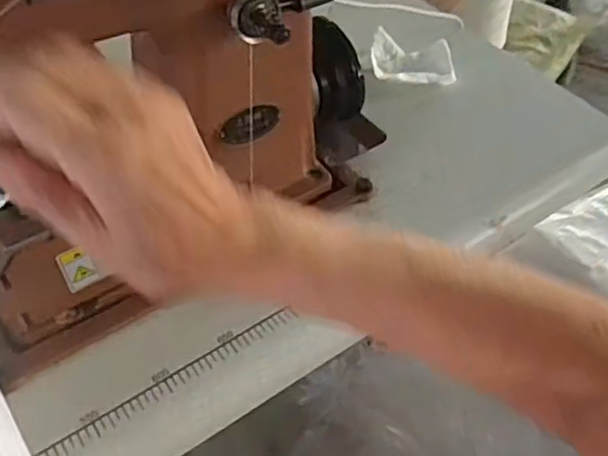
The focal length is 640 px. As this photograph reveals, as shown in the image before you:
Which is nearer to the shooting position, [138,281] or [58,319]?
[138,281]

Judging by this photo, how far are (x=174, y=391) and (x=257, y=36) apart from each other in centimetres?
23.9

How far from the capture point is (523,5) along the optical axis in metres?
1.324

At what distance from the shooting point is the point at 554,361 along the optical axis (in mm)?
288

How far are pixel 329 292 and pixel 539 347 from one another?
0.102 metres

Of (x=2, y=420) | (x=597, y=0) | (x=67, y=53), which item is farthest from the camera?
(x=597, y=0)

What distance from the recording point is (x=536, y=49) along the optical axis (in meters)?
1.242

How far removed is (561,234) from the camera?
31.45 inches

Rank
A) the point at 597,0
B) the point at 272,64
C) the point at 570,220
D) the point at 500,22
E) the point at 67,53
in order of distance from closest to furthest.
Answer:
the point at 67,53 < the point at 272,64 < the point at 570,220 < the point at 500,22 < the point at 597,0

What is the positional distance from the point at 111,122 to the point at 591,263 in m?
0.667

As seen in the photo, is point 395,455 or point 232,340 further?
point 395,455

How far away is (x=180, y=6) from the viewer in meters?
0.386

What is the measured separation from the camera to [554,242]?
0.795 meters

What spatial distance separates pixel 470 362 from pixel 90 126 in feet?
0.656

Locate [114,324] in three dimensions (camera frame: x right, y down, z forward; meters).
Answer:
(-0.138, 0.071, 0.470)

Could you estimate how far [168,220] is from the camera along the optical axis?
0.894 feet

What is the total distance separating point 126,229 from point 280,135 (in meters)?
0.246

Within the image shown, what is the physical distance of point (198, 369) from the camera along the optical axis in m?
0.442

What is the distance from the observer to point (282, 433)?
3.168 feet

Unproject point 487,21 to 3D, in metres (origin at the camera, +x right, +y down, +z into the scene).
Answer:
(0.332, -0.374, 1.142)

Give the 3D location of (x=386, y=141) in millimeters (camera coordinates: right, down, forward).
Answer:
(78, -82, 602)

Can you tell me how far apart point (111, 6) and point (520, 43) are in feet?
3.518
